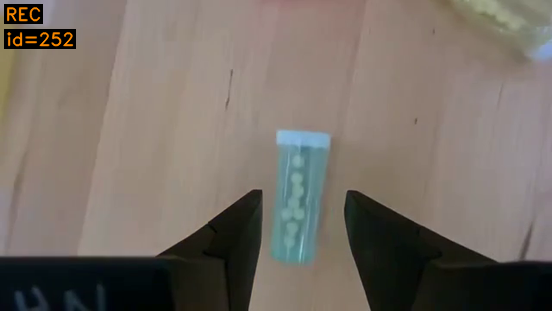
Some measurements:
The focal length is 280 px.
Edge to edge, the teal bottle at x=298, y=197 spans 25 mm.
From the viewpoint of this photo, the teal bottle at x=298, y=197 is 150 mm away.
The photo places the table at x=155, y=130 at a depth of 166 mm.
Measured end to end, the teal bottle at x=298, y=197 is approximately 71 mm.
